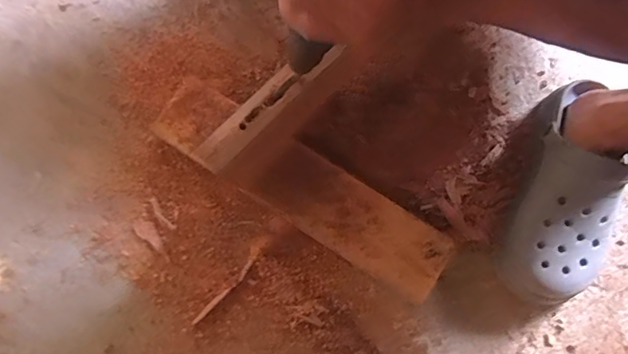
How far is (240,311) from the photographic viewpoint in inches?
20.37

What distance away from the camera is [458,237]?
52.8 centimetres

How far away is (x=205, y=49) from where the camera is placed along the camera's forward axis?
579 mm

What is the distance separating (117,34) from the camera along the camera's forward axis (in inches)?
22.92

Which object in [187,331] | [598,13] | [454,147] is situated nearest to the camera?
[598,13]

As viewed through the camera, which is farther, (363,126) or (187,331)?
(363,126)

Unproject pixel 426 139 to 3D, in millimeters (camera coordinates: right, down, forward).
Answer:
(139, -46, 564)

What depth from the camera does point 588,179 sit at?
1.556 ft

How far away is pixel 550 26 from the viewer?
0.348m

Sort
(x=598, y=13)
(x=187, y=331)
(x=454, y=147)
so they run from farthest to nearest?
(x=454, y=147), (x=187, y=331), (x=598, y=13)

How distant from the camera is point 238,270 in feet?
1.703

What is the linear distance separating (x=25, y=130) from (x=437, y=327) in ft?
1.768

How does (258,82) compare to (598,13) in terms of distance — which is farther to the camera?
(258,82)

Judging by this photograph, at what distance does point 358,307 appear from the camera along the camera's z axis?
520 mm

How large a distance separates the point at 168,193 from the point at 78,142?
0.417 feet

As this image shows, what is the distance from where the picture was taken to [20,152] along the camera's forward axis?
0.545 metres

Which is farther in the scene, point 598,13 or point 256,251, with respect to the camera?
point 256,251

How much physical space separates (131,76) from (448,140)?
0.401 meters

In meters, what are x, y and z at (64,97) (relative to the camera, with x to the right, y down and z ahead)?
(-0.305, -0.097, 0.560)

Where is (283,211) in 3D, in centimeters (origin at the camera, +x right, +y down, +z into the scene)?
(-3.5, 4.0, 52.2)

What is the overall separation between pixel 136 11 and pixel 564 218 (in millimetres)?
566

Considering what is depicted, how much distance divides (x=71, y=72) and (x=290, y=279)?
0.370m

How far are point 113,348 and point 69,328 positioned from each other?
53 millimetres
